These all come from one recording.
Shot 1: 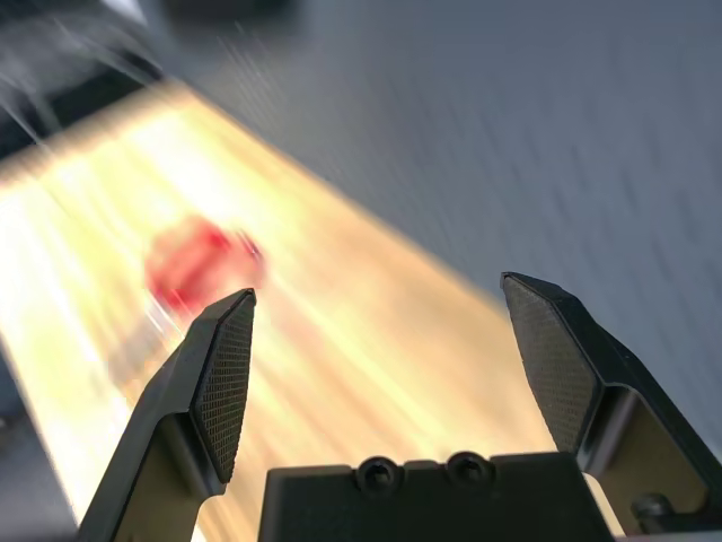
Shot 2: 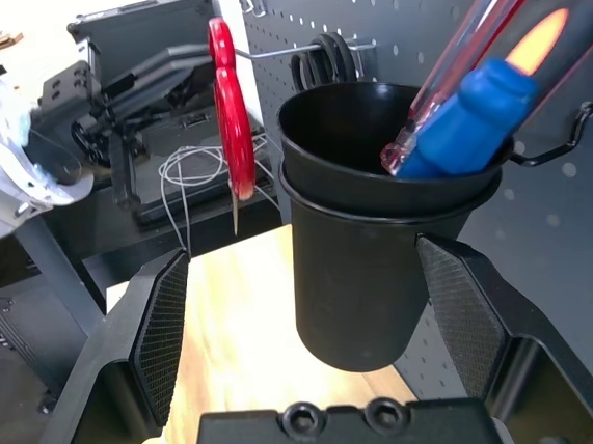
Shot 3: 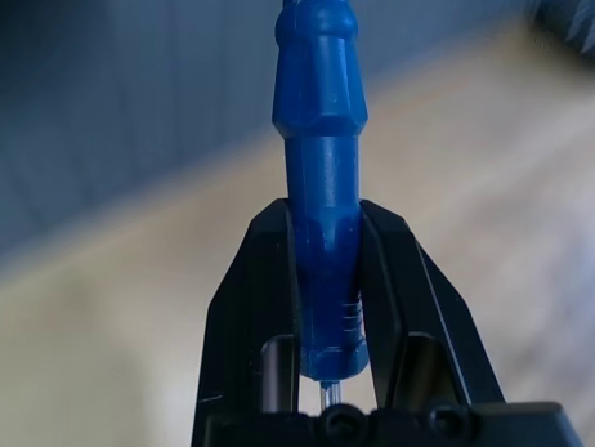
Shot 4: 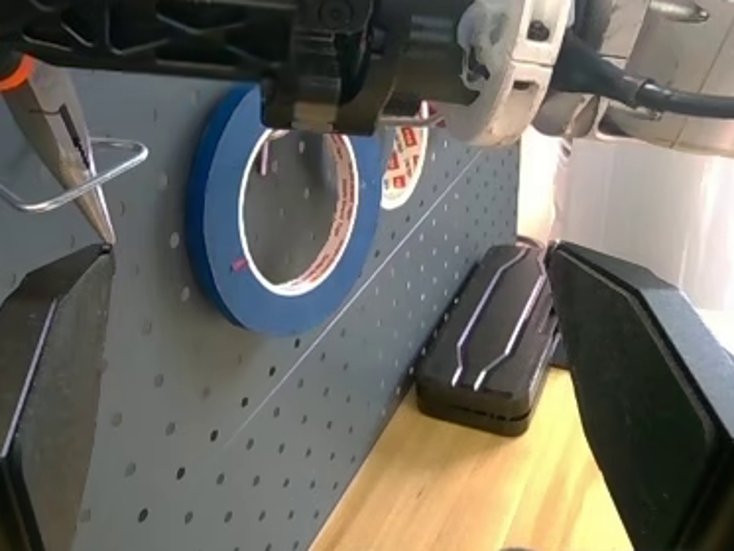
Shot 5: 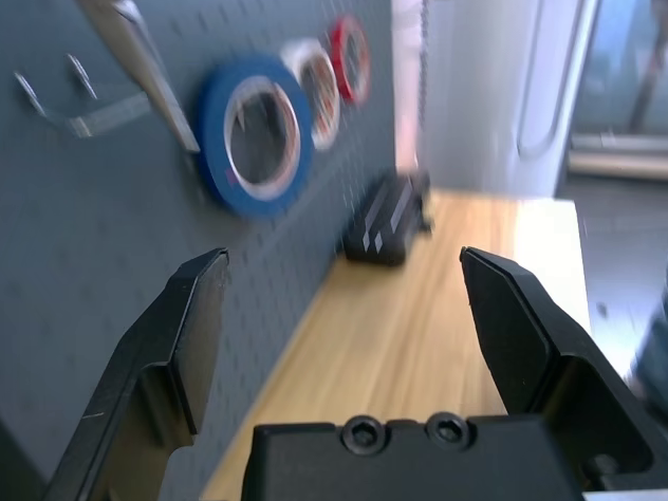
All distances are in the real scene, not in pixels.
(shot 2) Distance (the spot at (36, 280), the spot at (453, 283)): 77.8 centimetres
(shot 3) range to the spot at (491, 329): 26.8 centimetres
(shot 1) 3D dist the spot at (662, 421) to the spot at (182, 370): 8.6 centimetres
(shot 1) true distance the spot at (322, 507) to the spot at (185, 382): 4.0 centimetres
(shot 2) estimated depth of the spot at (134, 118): 24.4 centimetres
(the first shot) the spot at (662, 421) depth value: 7.0 centimetres
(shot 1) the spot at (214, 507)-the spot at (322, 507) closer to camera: The spot at (322, 507)
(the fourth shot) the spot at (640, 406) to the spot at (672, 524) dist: 1.5 centimetres
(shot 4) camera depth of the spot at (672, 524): 9.5 centimetres
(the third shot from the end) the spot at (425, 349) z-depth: 8.6 centimetres
